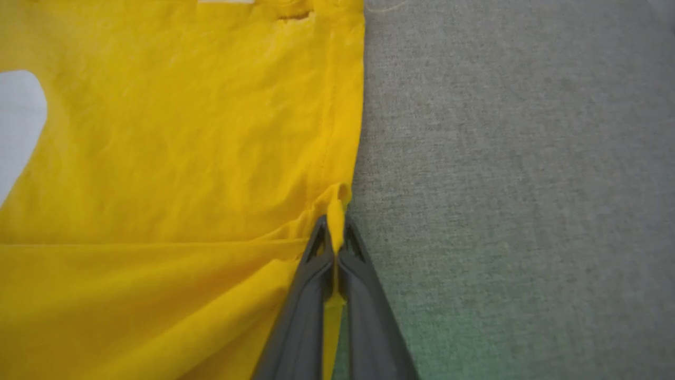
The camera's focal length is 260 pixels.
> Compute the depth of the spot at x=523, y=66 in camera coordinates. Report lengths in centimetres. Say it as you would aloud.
Thirteen centimetres.
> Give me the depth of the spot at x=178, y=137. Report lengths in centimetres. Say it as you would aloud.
Eleven centimetres.
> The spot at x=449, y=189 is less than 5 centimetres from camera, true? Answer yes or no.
No.
